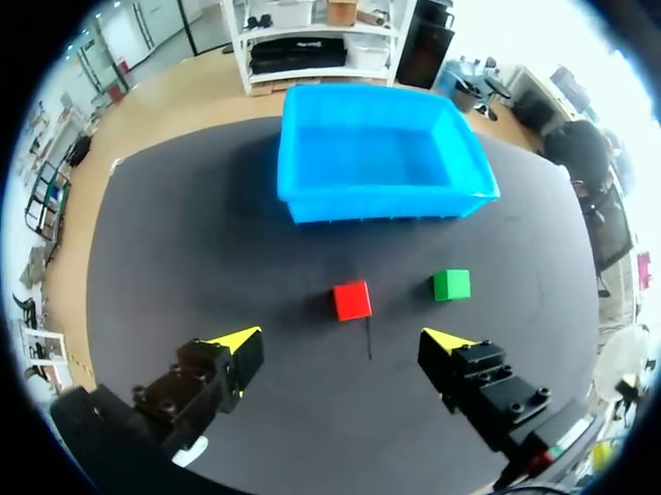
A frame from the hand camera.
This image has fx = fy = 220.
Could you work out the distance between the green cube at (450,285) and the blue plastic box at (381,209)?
roughly 10.5 centimetres
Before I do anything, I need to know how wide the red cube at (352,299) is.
roughly 3.1 centimetres
